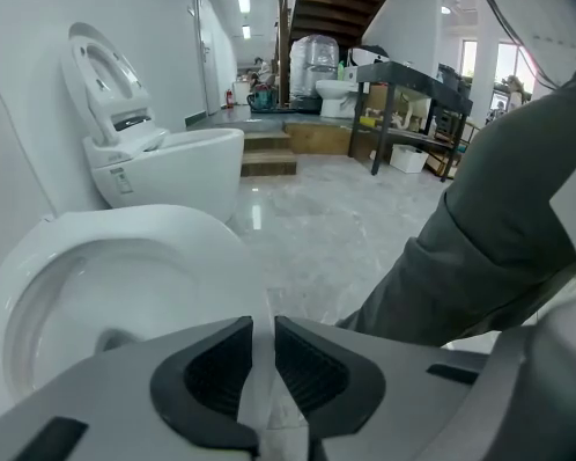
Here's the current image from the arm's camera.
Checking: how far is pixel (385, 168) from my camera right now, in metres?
1.570 metres
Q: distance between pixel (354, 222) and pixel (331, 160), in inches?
37.9 inches
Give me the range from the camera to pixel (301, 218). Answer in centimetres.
88.2 centimetres
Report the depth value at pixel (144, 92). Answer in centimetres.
51.5 centimetres
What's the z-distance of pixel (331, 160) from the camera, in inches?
63.1 inches
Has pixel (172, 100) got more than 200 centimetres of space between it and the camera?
no
